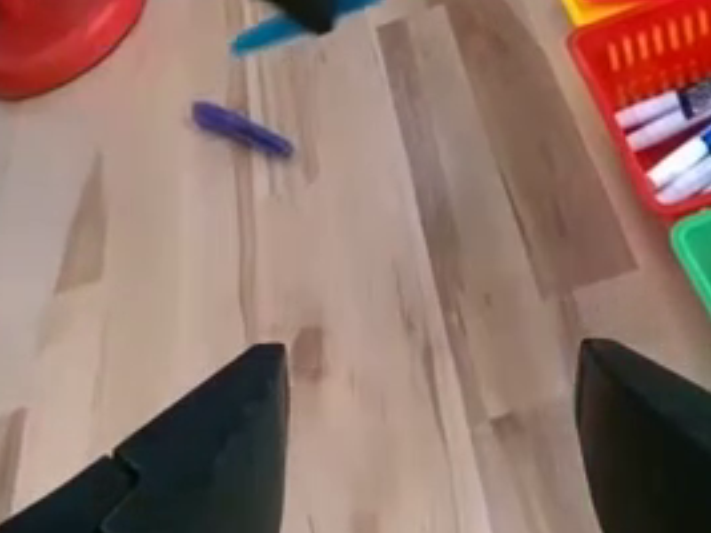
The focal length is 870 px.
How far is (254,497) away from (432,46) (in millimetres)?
449

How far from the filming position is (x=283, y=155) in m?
0.49

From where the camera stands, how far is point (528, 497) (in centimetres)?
33.2

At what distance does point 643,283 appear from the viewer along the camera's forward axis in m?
0.37

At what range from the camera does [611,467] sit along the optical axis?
0.308 feet

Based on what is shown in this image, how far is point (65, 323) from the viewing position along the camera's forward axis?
0.47 metres

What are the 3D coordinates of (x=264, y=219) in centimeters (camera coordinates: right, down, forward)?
(-4.9, -2.6, 46.7)

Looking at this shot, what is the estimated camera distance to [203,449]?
7.6 cm

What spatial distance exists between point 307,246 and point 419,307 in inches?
3.02

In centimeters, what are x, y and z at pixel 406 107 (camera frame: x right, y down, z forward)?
(2.8, -8.9, 48.1)

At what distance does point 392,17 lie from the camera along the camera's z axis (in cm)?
53.2

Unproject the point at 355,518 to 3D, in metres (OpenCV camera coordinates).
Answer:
(0.000, 0.101, 0.351)

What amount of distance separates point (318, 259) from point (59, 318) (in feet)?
0.50

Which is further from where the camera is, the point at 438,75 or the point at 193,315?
the point at 438,75

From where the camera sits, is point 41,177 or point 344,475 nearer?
point 344,475

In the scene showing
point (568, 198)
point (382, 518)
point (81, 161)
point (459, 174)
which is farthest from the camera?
point (81, 161)

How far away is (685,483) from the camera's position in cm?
7.7

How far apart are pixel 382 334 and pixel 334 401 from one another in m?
0.04

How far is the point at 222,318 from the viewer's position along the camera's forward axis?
437 millimetres

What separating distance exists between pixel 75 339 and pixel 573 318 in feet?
0.85

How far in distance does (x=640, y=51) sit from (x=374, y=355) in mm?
185

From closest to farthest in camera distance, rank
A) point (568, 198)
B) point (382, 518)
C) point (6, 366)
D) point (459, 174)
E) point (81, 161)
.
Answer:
point (382, 518)
point (568, 198)
point (459, 174)
point (6, 366)
point (81, 161)

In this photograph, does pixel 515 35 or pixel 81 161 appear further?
pixel 81 161
